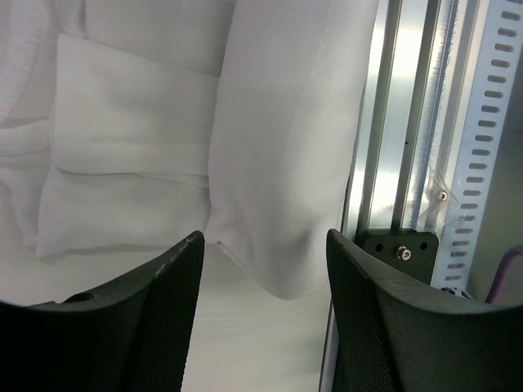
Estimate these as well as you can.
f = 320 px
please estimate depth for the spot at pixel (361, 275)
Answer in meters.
0.094
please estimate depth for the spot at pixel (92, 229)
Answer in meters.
0.194
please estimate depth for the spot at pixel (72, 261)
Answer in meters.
0.195
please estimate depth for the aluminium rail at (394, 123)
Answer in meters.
0.229
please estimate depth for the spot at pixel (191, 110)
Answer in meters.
0.191
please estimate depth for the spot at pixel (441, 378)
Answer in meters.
0.056
